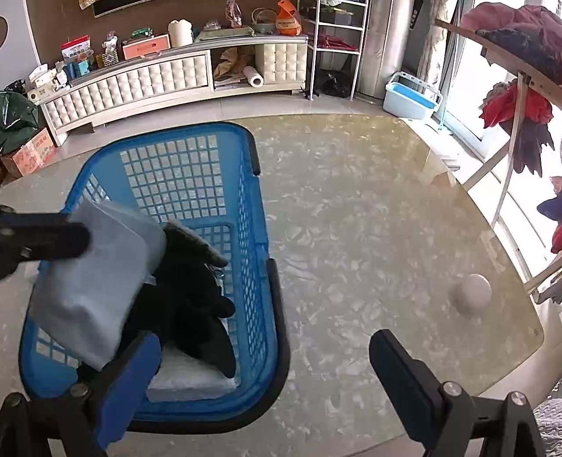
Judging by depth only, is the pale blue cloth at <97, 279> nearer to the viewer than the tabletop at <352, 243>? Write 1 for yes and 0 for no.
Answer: 1
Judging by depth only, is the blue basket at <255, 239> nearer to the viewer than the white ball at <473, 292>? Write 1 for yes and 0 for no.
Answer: 1
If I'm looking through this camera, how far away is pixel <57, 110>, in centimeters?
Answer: I'd estimate 111.0 centimeters.
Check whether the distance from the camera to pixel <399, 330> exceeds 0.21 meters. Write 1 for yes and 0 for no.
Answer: 1
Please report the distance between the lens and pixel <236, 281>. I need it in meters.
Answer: Depth: 0.292 meters.
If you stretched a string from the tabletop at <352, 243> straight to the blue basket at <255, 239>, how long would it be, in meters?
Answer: Close to 0.203 meters.
